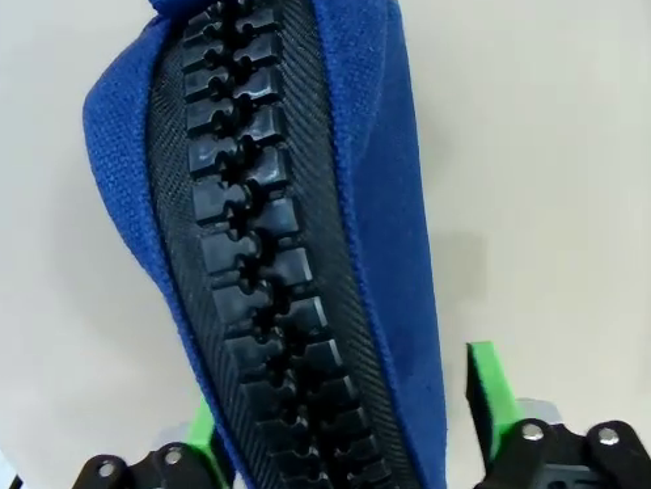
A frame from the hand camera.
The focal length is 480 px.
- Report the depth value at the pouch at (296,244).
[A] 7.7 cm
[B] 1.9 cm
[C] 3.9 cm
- A
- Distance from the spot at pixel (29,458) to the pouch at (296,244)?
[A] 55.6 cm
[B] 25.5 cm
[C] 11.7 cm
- B
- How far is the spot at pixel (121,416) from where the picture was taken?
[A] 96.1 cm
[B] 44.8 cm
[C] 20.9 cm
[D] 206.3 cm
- C
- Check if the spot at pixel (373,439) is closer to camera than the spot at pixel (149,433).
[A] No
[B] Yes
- B
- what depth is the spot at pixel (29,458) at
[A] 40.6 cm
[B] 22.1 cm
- B
